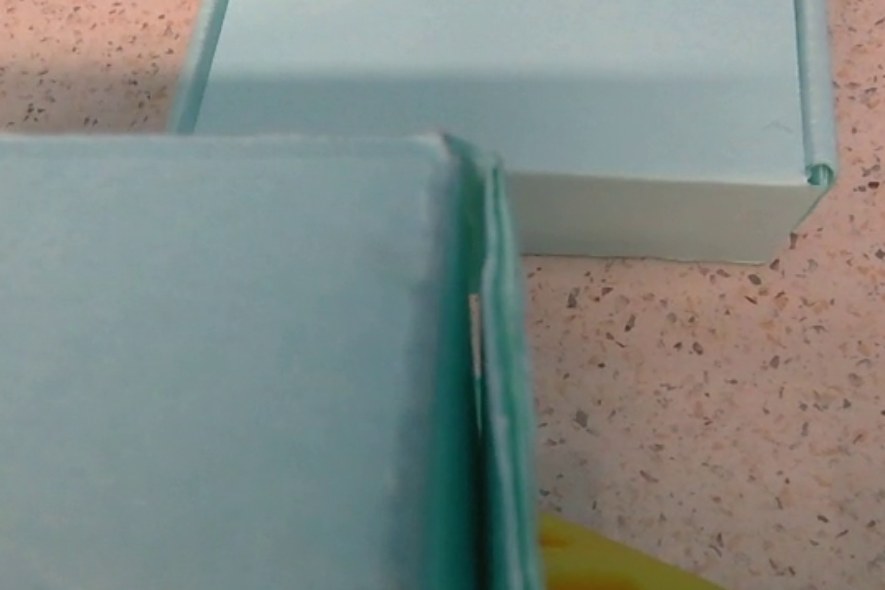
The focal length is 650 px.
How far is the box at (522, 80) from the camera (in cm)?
15.2
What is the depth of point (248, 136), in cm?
15.2
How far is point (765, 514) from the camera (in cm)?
15.2
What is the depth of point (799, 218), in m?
0.145
